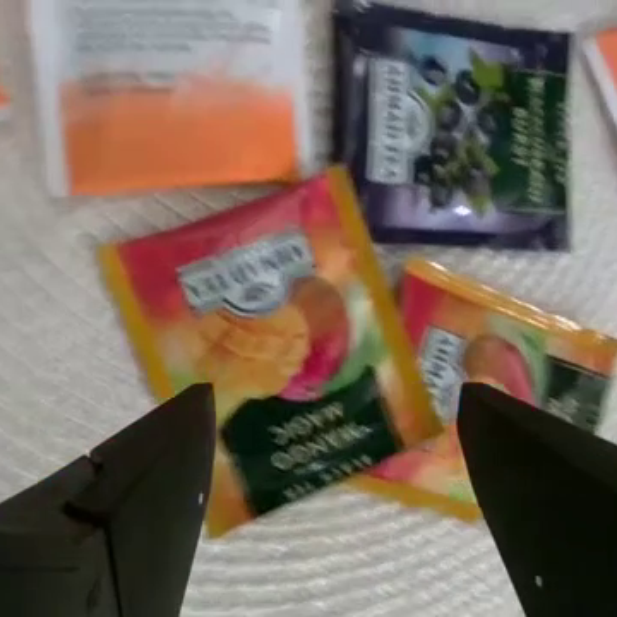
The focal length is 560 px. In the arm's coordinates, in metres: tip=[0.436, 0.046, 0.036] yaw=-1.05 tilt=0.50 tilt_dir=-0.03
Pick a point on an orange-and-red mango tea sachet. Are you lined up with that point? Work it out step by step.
Orange-and-red mango tea sachet: pixel (257, 343)
Where the gripper would land: (297, 391)
Gap right in the image ≈ -0.011 m
Gap up in the image ≈ 0.012 m
Image right, in the arm's axes = (cos(yaw), sin(yaw)) = (cos(-1.05), sin(-1.05)) = (0.498, -0.867)
Image up, in the arm's axes = (-sin(yaw), cos(yaw)) = (0.867, 0.498)
Move = gap right * image right + gap up * image up = -0.011 * (0.498, -0.867) + 0.012 * (0.867, 0.498) = (0.005, 0.016) m
Target = tip + move = (0.436, 0.046) + (0.005, 0.016) = (0.441, 0.062) m
Distance to move = sqrt(0.005^2 + 0.016^2) = 0.017 m
Lined up (within 0.02 m)? 0.017 < 0.02, so yes
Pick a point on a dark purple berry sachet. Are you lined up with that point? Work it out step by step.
Dark purple berry sachet: pixel (456, 127)
Where the gripper would land: (297, 391)
Gap right in the image ≈ 0.046 m
Gap up in the image ≈ 0.074 m
Image right, in the arm's axes = (cos(yaw), sin(yaw)) = (cos(-1.05), sin(-1.05)) = (0.498, -0.867)
Image up, in the arm's axes = (-sin(yaw), cos(yaw)) = (0.867, 0.498)
Move = gap right * image right + gap up * image up = 0.046 * (0.498, -0.867) + 0.074 * (0.867, 0.498) = (0.087, -0.003) m
Target = tip + move = (0.436, 0.046) + (0.087, -0.003) = (0.523, 0.043) m
Distance to move = sqrt(0.087^2 + (-0.003)^2) = 0.087 m
Lined up (within 0.02 m)? 0.087 >= 0.02, so no
